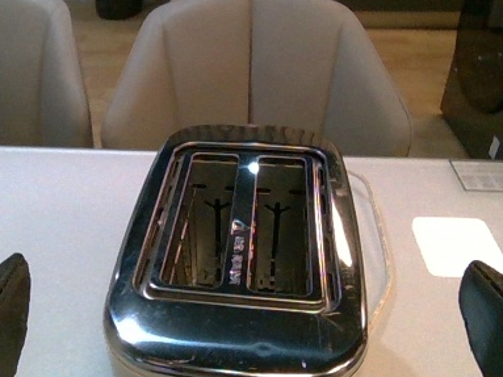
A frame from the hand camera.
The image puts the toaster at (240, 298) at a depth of 301 millimetres.
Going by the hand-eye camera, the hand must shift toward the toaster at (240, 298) down.
